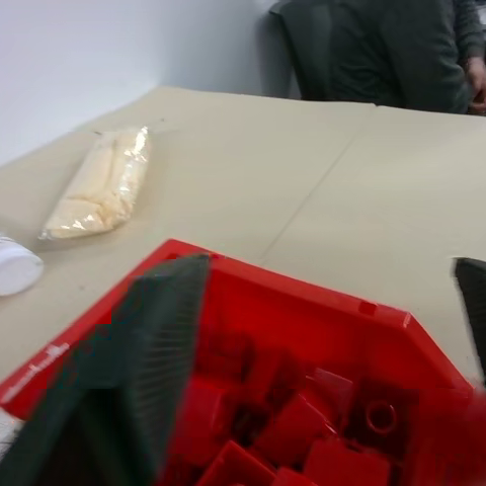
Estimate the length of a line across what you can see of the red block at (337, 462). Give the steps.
Actual size ≈ 3.2 cm
Edge pixels: (306, 462), (387, 462)
Size in the image = 387 − 306 = 81 px
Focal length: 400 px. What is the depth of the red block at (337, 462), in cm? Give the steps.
Depth = focal length × actual size ÷ size in the image = 400 × 3.2 ÷ 81 = 15.8 cm
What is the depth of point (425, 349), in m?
0.16
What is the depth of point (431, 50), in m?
0.78
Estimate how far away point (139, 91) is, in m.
0.68
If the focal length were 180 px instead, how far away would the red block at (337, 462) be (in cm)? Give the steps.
Depth = focal length × actual size ÷ size in the image = 180 × 3.2 ÷ 81 = 7.1 cm
